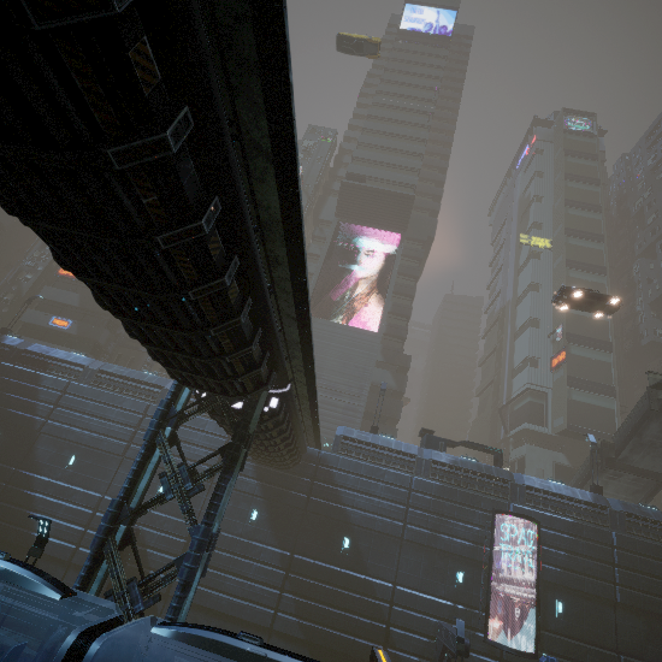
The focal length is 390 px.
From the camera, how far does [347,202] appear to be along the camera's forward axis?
48.4 metres

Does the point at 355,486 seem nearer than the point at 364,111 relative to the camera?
Yes

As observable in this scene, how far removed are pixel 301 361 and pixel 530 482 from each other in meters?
20.0

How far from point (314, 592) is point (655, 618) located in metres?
18.7

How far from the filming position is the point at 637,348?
5530cm

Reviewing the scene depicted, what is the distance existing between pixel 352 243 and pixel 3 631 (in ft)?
200

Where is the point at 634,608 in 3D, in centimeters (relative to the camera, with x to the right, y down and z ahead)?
(1678, 1532, 2083)

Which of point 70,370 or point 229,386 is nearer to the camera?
point 229,386

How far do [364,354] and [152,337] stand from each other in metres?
32.4

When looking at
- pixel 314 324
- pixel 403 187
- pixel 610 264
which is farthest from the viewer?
pixel 610 264

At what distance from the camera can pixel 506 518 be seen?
23010 mm

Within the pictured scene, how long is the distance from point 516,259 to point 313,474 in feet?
181

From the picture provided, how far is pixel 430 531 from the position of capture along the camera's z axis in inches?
893

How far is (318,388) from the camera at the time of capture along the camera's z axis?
38321 millimetres

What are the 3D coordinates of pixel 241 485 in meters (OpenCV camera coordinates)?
(-5.51, 9.54, 23.65)

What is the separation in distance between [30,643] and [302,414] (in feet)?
50.1

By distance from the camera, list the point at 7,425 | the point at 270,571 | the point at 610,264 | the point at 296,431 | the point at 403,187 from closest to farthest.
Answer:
the point at 296,431, the point at 270,571, the point at 7,425, the point at 403,187, the point at 610,264

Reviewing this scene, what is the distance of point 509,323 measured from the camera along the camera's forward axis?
196 ft

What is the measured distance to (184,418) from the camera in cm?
1307

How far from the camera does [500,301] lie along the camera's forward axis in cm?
6750

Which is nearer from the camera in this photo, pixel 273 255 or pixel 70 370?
pixel 273 255

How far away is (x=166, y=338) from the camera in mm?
8476

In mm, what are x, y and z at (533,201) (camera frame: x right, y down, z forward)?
(33553, -21324, 63517)
